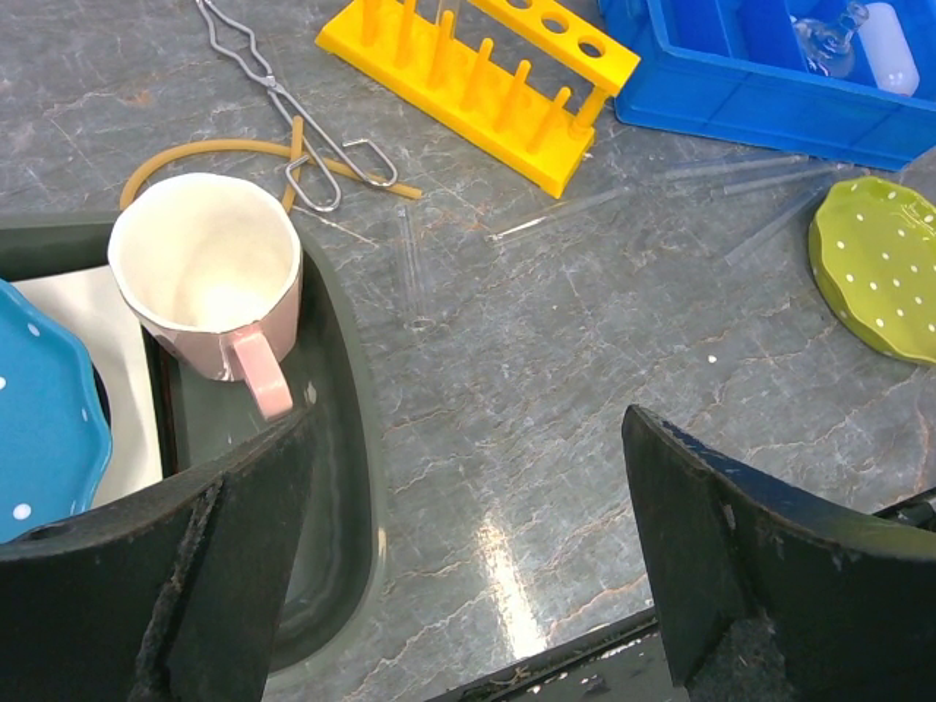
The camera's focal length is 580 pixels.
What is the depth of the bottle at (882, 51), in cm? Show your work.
True span ≈ 4.3 cm
Edge pixels: (868, 57), (906, 43)
Span in the image = √((906 - 868)² + (57 - 43)²) = 40 px
Distance = focal length × true span / span in the image = 580 × 4.3 / 40 = 62.4 cm
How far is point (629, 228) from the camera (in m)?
0.482
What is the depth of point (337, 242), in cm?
40.9
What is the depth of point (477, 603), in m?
0.348
